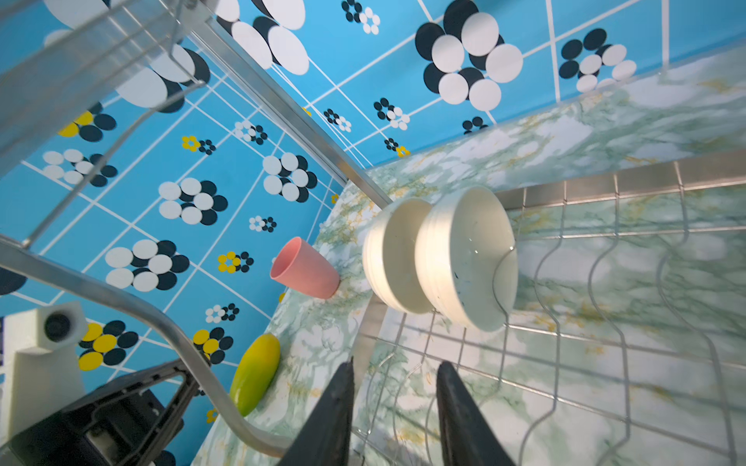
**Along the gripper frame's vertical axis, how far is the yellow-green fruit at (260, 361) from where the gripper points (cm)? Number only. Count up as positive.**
-30.4

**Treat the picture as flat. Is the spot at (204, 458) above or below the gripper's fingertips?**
below

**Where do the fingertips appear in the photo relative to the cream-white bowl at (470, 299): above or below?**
below

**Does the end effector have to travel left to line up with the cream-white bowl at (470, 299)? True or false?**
false

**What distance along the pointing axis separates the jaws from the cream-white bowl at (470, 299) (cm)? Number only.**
10.5

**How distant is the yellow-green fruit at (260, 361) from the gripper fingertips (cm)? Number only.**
44.6

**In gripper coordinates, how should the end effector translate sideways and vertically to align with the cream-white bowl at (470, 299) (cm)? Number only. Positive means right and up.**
(6.7, -5.7)

